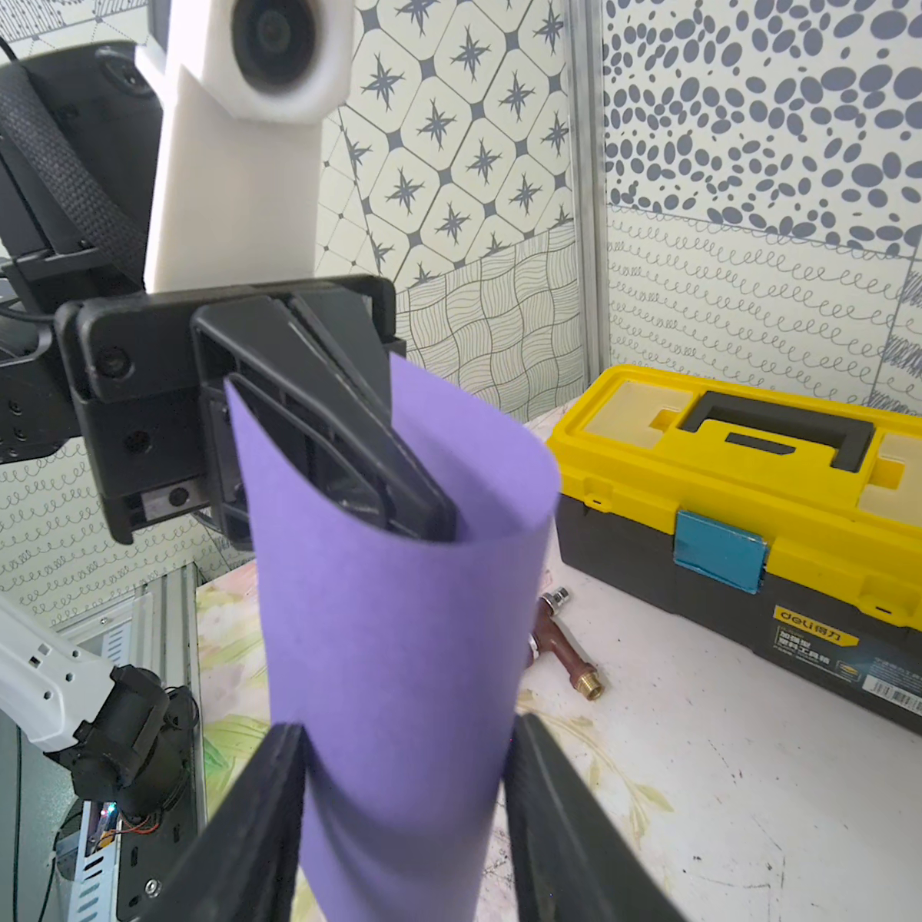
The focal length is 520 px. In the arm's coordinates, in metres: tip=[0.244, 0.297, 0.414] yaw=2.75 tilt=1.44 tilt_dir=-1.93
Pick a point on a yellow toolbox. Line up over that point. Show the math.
Yellow toolbox: at (824, 493)
Where the gripper would land: below the picture
Gap right in the picture: about 0.280 m
Gap up in the picture: about 0.255 m
Picture right, in the arm's axes = (cos(yaw), sin(yaw)) = (cos(2.75), sin(2.75)) = (-0.924, 0.382)
Picture up, in the arm's axes = (-sin(yaw), cos(yaw)) = (-0.382, -0.924)
Move = gap right * picture right + gap up * picture up = 0.280 * (-0.924, 0.382) + 0.255 * (-0.382, -0.924) = (-0.356, -0.129) m
Target = tip + move = (0.244, 0.297) + (-0.356, -0.129) = (-0.112, 0.168) m
Length of the move = sqrt((-0.356)^2 + (-0.129)^2) = 0.379 m
Lined up before moving (within 0.02 m)? 0.379 >= 0.02, so no
